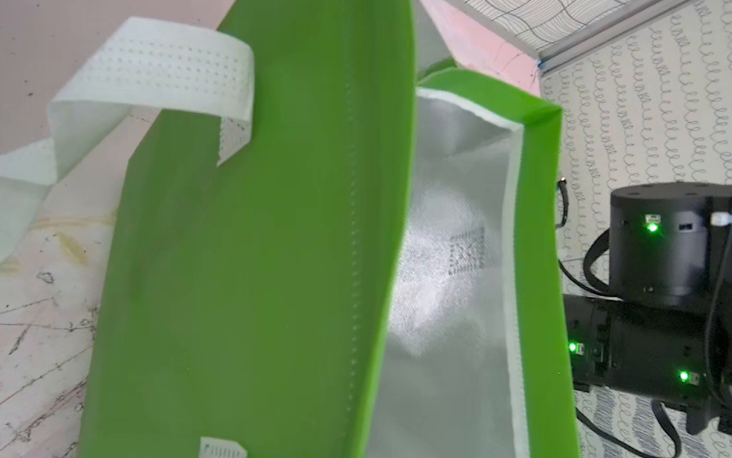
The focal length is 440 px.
pixel <67, 99>–pixel <653, 441> distance (cm)	79.6
pixel <67, 99> distance from viewpoint (cm)	12.5
sensor-to-pixel <729, 371> distance (cm)	25.0
camera depth of pixel <653, 441> (cm)	65.5
farther from viewpoint pixel <605, 46> vs pixel <10, 407>	pixel <605, 46>
estimated depth of pixel <630, 81> (cm)	74.9
